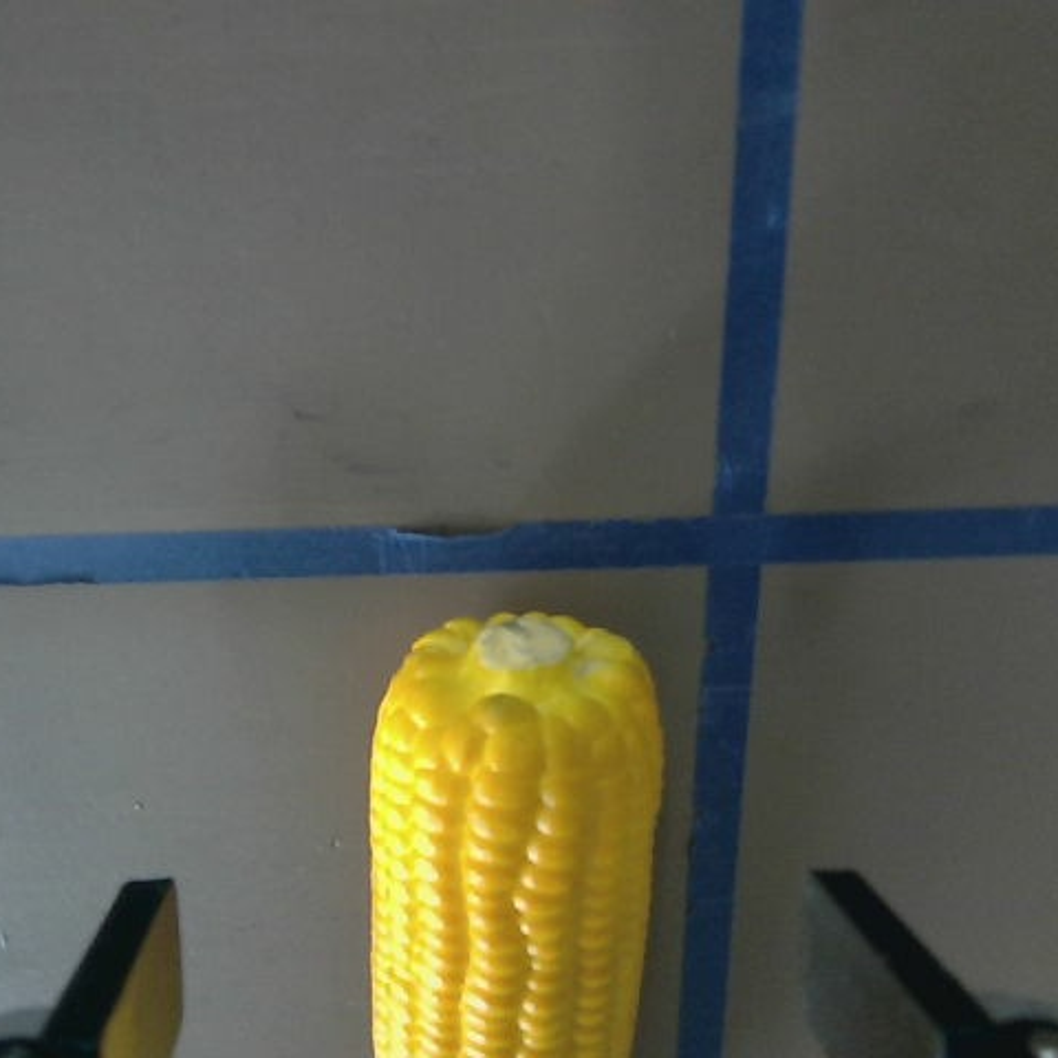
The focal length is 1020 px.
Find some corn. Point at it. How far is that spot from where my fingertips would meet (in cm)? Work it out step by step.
Where the fingertips would meet: at (481, 898), depth ≈ 16.0 cm
Corn: at (516, 743), depth ≈ 15.6 cm
Ahead = object depth − fingertip depth = 15.6 − 16.0 = -0.4 cm
Right of the fingertips ≈ 0.5 cm
Down from the fingertips ≈ -2.5 cm
Distance = √(ahead² + right² + down²) = √((-0.4)² + 0.5² + (-2.5)²) = 2.6 cm
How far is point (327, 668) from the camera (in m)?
0.201
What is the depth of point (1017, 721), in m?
0.202
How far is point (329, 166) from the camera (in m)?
0.171
